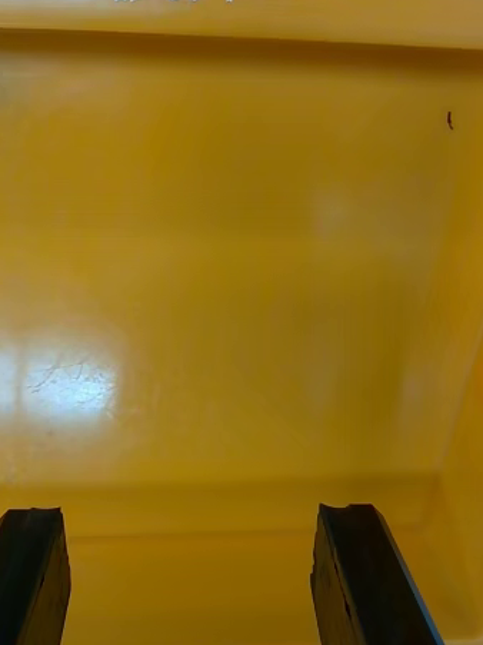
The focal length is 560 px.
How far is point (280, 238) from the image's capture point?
0.815 feet

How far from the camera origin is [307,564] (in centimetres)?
33.2

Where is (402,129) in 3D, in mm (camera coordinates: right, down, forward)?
(66, -80, 230)

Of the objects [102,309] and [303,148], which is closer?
[303,148]

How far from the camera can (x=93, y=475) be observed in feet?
0.998

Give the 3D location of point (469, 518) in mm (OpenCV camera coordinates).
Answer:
(119, 102, 318)

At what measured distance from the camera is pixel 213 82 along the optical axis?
0.684 ft

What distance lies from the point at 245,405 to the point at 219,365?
0.029 metres

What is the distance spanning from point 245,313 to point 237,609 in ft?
0.520

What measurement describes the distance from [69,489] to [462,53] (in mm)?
281

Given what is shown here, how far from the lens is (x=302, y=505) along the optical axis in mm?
337

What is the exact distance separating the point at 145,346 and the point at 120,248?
0.052 m

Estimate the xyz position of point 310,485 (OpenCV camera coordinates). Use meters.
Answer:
(0.038, 0.090, 0.330)

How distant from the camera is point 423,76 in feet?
0.722

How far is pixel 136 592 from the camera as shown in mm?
309

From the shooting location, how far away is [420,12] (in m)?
0.149

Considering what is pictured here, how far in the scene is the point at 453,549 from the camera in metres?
0.333

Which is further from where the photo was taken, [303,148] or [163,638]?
[163,638]

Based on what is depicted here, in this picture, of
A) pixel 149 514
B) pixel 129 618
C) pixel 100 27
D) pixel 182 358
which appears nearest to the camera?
pixel 100 27

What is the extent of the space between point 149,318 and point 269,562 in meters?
0.163

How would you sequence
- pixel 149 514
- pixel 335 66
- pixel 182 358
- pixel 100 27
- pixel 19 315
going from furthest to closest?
1. pixel 149 514
2. pixel 182 358
3. pixel 19 315
4. pixel 335 66
5. pixel 100 27

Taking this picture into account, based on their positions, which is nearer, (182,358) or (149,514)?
(182,358)

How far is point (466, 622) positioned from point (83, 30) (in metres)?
0.324
